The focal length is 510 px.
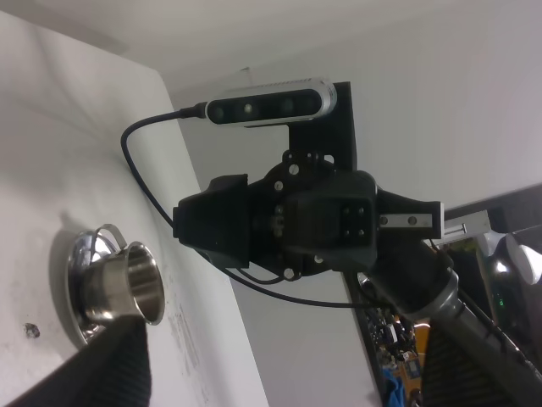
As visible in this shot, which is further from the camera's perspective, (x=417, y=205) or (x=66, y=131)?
(x=66, y=131)

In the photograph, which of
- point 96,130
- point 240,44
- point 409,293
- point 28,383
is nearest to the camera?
point 28,383

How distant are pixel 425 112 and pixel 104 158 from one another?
613mm

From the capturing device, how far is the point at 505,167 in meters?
0.904

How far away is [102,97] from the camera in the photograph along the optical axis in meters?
0.490

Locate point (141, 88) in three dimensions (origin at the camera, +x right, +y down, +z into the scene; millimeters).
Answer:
(-160, -141, 616)

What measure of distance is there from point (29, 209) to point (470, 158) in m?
0.771

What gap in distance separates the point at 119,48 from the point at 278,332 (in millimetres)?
555

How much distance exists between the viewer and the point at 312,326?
940mm

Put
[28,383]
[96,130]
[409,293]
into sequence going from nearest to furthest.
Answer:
[28,383]
[409,293]
[96,130]

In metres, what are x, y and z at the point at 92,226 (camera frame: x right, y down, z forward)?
(-0.138, 0.015, 0.390)

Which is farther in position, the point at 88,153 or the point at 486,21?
the point at 486,21

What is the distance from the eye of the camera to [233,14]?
66.0 cm

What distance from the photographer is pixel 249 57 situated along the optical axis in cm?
84.0

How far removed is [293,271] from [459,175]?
684 mm

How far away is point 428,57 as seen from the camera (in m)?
0.874

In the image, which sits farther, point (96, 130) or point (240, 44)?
point (240, 44)

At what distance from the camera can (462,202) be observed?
91.6 cm

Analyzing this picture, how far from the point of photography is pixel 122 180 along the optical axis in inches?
18.65

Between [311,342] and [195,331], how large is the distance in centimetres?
44.2

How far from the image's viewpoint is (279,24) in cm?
74.1

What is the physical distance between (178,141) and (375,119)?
361 mm

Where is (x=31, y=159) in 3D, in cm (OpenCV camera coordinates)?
(-15.7, -3.1, 33.5)
